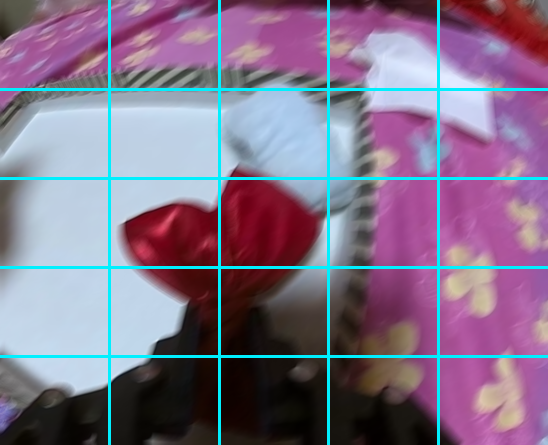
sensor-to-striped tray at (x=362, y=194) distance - 13.8 cm
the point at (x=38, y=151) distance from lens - 20.6 cm
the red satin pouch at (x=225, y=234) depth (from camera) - 11.8 cm
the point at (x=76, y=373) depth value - 11.7 cm
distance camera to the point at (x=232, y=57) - 26.6 cm
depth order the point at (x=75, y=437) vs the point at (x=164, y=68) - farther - The point at (x=164, y=68)
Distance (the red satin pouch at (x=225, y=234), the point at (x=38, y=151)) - 21.9 cm
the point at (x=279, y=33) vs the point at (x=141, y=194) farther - The point at (x=279, y=33)
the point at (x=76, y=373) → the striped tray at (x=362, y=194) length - 16.9 cm
